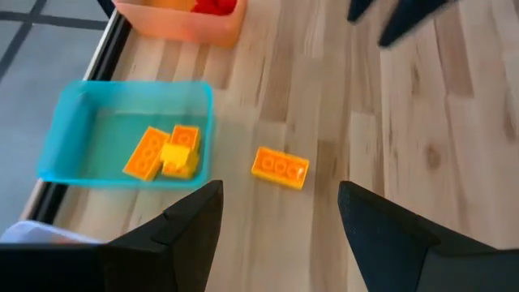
Could you tell me whether the block near 279,169 would fit into a gap 6.7cm wide? (yes/no)
=> yes
In the actual world, the block near 279,169 is how far from the teal bin near 56,154? No need to be exact.
=> 26cm
Can u tell how long the block near 279,169 is
No need to be exact.
=> 7cm
